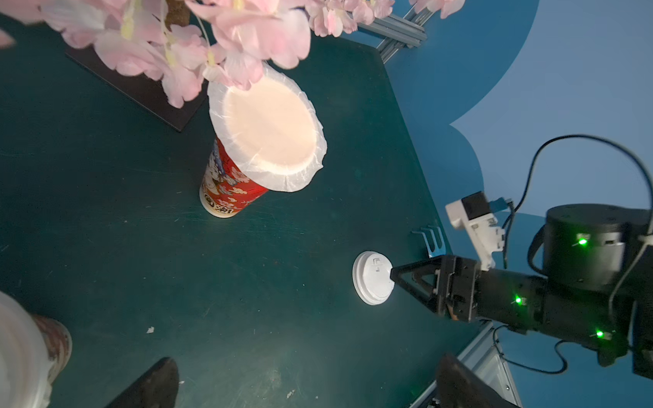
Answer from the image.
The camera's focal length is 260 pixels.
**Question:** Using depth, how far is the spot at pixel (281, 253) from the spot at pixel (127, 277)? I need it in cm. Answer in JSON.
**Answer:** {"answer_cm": 18.5}

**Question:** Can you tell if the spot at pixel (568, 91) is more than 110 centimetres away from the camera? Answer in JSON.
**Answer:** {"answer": false}

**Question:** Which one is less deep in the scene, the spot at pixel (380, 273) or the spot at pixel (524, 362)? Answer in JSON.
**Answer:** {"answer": "spot at pixel (380, 273)"}

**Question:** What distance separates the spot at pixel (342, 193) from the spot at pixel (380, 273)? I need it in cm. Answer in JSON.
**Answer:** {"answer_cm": 14.9}

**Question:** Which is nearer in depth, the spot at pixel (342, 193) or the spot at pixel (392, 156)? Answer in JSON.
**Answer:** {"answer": "spot at pixel (342, 193)"}

